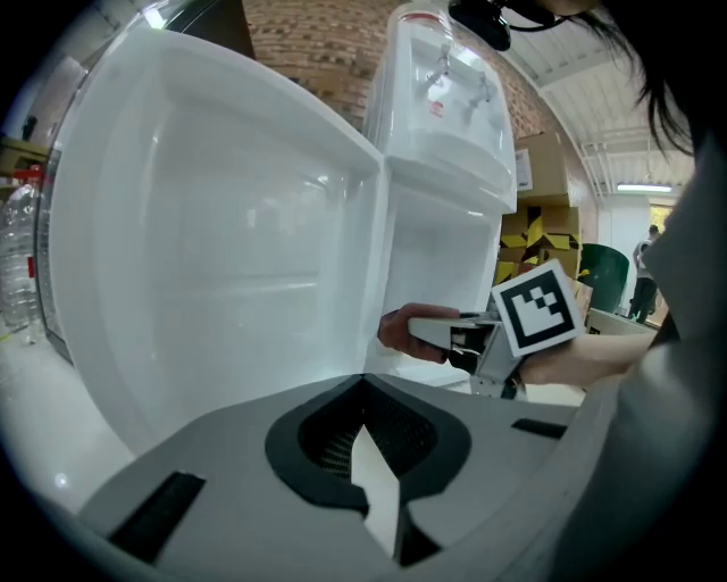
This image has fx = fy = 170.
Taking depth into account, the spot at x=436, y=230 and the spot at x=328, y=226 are 0.352 meters apart.
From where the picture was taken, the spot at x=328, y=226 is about 0.201 meters away.
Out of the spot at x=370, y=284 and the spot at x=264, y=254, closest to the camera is the spot at x=264, y=254.
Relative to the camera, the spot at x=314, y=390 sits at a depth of 0.083 meters.
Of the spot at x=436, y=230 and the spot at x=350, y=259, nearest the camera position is the spot at x=350, y=259.
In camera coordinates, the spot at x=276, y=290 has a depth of 0.166 meters.
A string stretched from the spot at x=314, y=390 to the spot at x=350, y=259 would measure 0.173 meters.
